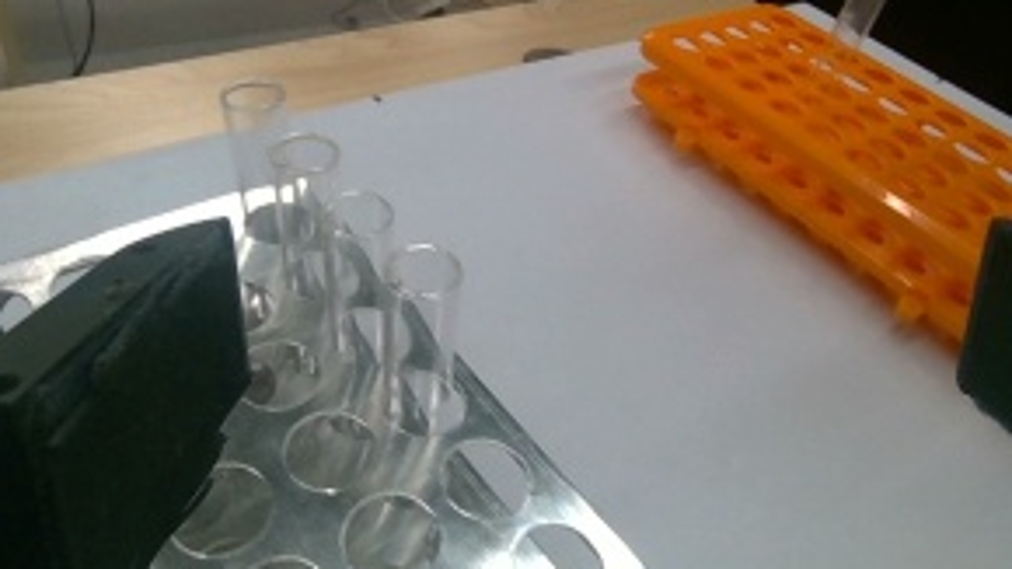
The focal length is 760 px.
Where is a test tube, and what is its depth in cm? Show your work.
Location: (253, 99)
Opposite edges: (250, 78), (273, 240)
Size in pixels = sqrt((273 - 250)**2 + (240 - 78)**2) = 164 px
Real size ~ 4.1 cm
Distance from the camera = focal length * real size / size in pixels = 760 * 4.1 / 164 = 19.0 cm
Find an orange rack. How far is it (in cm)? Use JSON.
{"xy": [839, 141], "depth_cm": 35.3}
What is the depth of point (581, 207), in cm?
35.9
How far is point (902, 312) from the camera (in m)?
0.323
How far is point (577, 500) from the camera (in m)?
0.161
